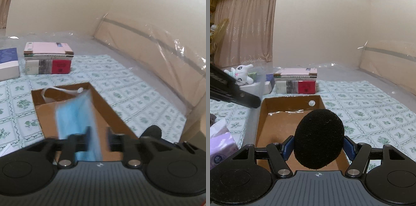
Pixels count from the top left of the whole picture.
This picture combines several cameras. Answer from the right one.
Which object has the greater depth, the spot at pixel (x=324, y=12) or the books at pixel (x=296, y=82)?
The spot at pixel (x=324, y=12), by depth.
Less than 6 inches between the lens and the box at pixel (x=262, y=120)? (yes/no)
No.
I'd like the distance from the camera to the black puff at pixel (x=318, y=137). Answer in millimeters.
124 millimeters.
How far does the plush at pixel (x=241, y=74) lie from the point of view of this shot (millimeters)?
Approximately 558 millimeters.
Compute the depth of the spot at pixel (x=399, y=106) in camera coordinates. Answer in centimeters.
Close to 55.3 centimeters.
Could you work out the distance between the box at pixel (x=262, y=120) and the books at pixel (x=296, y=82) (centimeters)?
Close to 31.0 centimeters.
